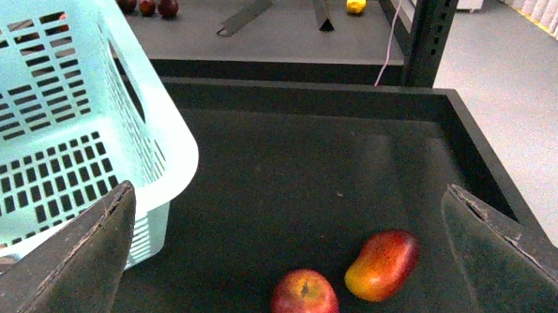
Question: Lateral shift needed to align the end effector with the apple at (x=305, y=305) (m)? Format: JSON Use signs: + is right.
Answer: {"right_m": 0.043}

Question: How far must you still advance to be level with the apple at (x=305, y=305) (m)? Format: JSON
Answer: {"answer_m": 0.169}

